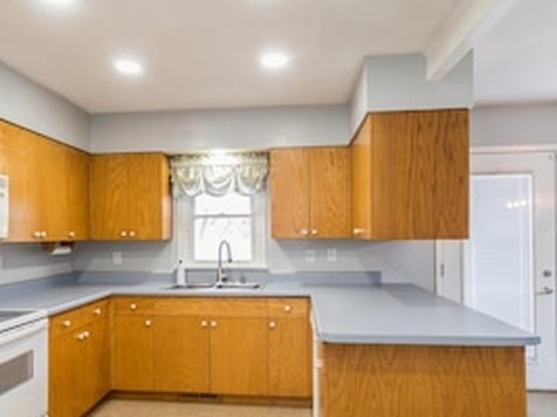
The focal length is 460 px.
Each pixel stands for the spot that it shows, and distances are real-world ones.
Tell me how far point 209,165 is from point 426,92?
1.99 metres

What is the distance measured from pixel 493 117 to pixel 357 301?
2.28m

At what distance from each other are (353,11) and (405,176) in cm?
108

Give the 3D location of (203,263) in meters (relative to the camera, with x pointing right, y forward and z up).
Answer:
(-0.75, 4.33, -0.54)

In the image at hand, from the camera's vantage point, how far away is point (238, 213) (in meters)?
4.37

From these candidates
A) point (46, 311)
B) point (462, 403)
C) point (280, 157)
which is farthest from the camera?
point (280, 157)

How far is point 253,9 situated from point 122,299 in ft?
8.28

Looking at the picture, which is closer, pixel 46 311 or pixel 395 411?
pixel 395 411

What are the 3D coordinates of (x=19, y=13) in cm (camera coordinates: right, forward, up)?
(-131, 223, 97)

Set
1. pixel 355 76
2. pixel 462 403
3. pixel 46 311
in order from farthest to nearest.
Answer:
pixel 355 76 > pixel 46 311 > pixel 462 403

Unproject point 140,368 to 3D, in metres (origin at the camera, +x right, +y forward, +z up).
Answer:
(-1.17, 3.68, -1.33)

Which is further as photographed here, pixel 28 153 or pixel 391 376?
pixel 28 153

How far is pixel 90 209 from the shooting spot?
13.4 ft

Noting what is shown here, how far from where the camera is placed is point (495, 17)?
86.2 inches

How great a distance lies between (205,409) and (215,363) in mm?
360

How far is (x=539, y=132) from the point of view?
172 inches

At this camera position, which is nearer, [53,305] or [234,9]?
[234,9]

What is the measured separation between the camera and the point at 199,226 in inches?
173

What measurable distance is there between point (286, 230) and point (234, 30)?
1.88m

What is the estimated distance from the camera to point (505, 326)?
2304 millimetres

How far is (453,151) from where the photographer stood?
9.95 ft

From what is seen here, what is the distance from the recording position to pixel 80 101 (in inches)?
149

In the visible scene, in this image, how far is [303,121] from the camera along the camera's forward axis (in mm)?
4124
